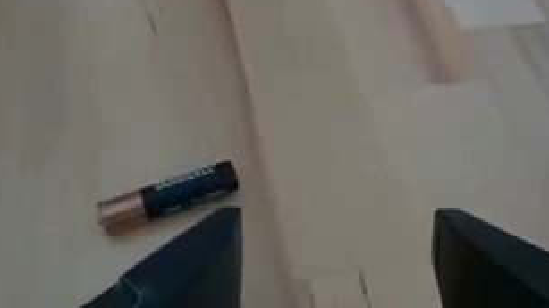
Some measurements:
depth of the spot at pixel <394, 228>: 18.8 centimetres
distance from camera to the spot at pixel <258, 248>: 18.0 centimetres
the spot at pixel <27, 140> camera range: 19.4 centimetres
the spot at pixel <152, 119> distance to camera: 20.3 centimetres
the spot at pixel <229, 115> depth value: 20.6 centimetres
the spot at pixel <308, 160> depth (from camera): 19.9 centimetres
